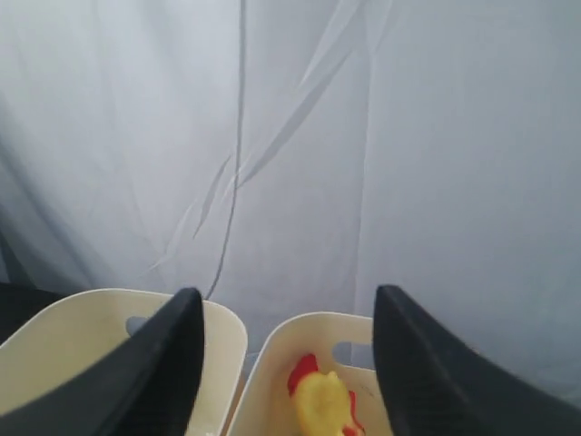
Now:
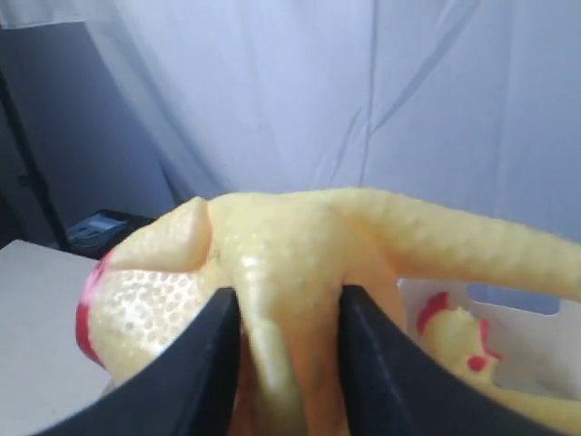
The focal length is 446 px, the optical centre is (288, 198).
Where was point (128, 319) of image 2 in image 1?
out of view
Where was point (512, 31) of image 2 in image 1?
[376, 99]
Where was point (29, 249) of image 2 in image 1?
out of view
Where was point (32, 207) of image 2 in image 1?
out of view
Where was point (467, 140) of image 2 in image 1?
[333, 199]
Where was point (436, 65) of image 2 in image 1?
[308, 123]
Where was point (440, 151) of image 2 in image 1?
[309, 208]
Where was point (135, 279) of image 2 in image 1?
out of view
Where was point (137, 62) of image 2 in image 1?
out of view
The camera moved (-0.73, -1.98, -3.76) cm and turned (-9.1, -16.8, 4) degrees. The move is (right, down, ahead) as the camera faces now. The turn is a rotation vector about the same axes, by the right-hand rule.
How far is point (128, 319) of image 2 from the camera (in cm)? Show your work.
In image 1: out of view, so can't triangulate
Depth ≈ 13.0 cm
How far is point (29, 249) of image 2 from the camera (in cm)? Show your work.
In image 1: out of view, so can't triangulate
Depth ≈ 80.6 cm
